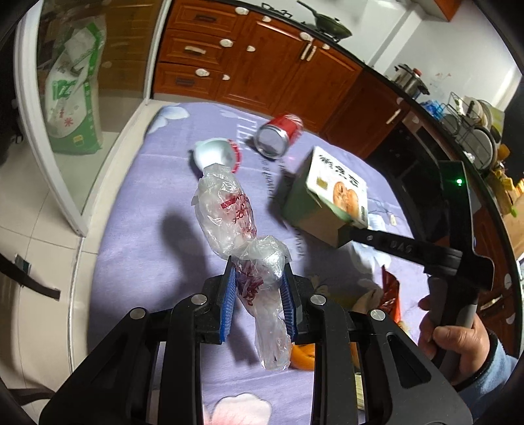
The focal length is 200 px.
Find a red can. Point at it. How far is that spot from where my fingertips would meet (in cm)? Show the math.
Where the fingertips would meet: pixel (256, 264), depth ≈ 13.1 cm
Red can: pixel (279, 133), depth ≈ 27.4 cm
Forward = object depth - fingertip depth = 27.4 - 13.1 = 14.3 cm
Right of the fingertips ≈ 3.3 cm
Down from the fingertips ≈ -14.8 cm
Distance = √(forward² + right² + down²) = √(14.3² + 3.3² + (-14.8)²) = 20.8 cm
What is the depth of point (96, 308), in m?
0.12
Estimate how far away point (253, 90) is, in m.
1.11
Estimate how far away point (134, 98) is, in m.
0.89
